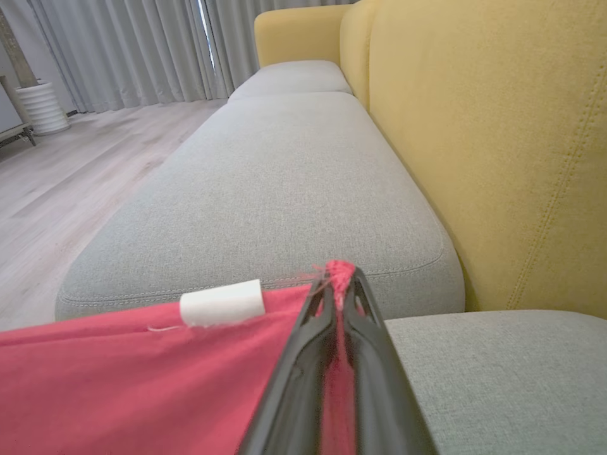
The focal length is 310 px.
camera to the point at (569, 243) distance pls
293 millimeters
Out of the point at (196, 113) and the point at (189, 246), which one is the farther away?
the point at (196, 113)
Find the depth of the point at (444, 279).
384 millimeters
